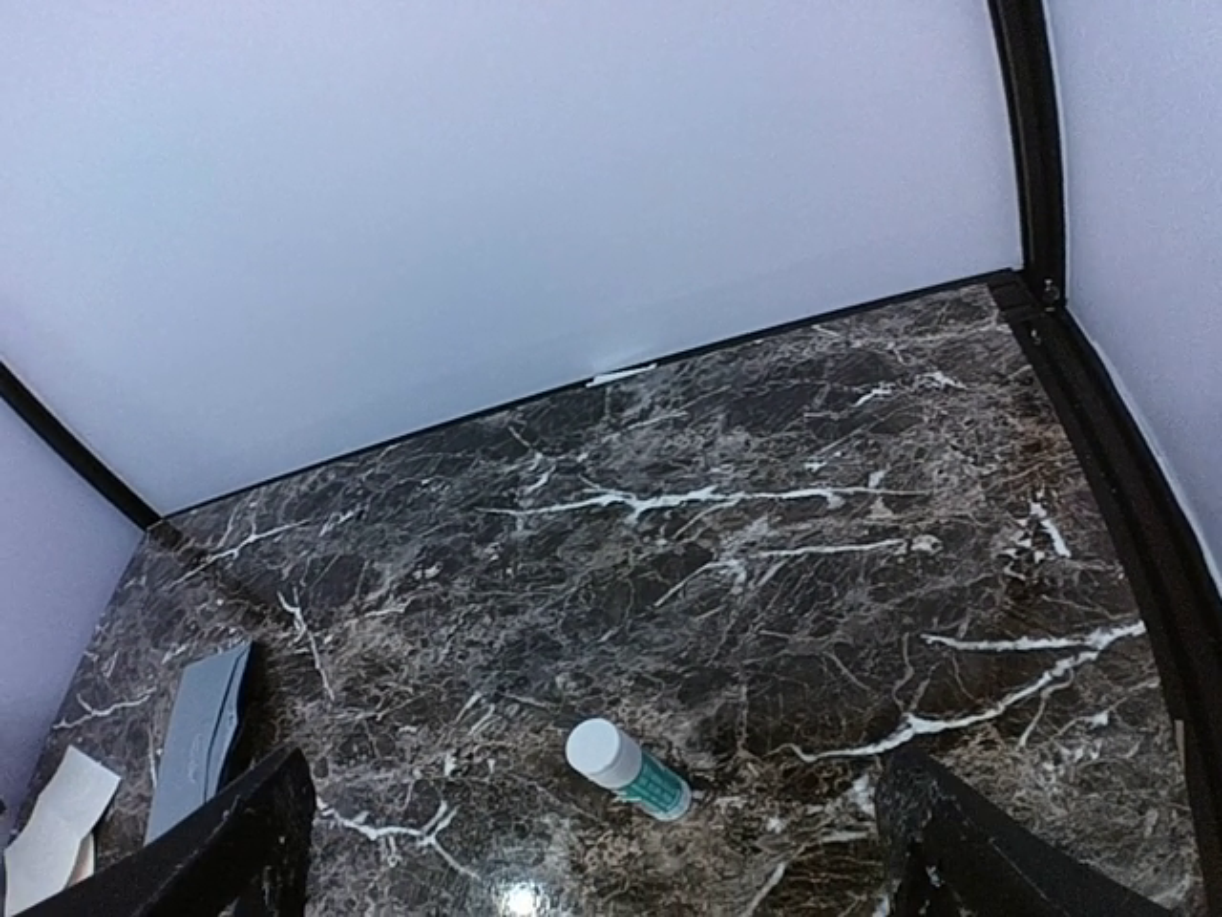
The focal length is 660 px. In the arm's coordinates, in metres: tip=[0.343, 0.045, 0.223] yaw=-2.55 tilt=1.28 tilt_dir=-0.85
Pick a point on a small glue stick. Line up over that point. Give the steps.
Small glue stick: pixel (600, 753)
Spot straight below the gripper: (800, 909)
Error right in the picture ≈ -0.057 m
Error up in the picture ≈ 0.061 m
Picture right, in the arm's axes = (cos(yaw), sin(yaw)) = (cos(-2.55), sin(-2.55)) = (-0.830, -0.558)
Picture up, in the arm's axes = (-sin(yaw), cos(yaw)) = (0.558, -0.830)
Move = error right × picture right + error up × picture up = -0.057 × (-0.830, -0.558) + 0.061 × (0.558, -0.830) = (0.081, -0.019) m
Target = tip + move = (0.343, 0.045) + (0.081, -0.019) = (0.424, 0.026) m
Length of the move = √(0.081² + (-0.019)²) = 0.083 m
Lined up before moving (within 0.02 m)? 0.083 ≥ 0.02, so no
